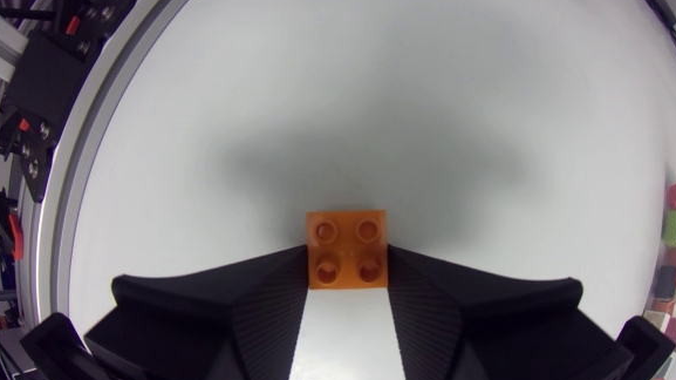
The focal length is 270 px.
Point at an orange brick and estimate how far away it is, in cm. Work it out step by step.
Location: (346, 248)
Endpoints: (346, 211), (347, 288)
Apparent size = √((347 − 346)² + (288 − 211)²) = 77 px
Real size ≈ 3.0 cm
Distance from the camera = focal length × real size ÷ apparent size = 270 × 3.0 ÷ 77 = 10.5 cm
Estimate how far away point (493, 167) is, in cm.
12.7
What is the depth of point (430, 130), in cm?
12.9
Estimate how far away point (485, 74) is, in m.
0.135
